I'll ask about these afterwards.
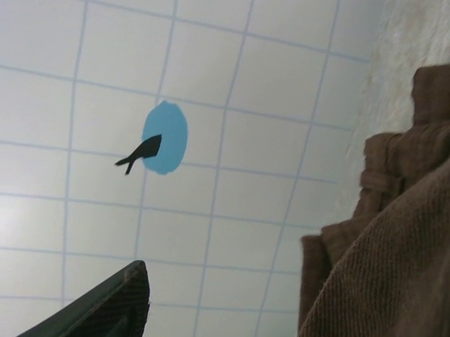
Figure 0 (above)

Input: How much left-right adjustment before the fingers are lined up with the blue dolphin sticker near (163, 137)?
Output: left: 115 mm
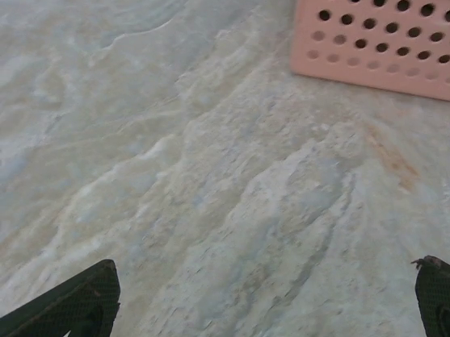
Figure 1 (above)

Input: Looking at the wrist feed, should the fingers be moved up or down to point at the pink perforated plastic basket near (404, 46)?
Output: up
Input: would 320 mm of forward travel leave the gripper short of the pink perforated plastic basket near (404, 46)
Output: no
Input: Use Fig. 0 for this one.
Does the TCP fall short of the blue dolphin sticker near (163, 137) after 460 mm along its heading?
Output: no
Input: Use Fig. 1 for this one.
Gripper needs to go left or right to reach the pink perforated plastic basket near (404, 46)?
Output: right
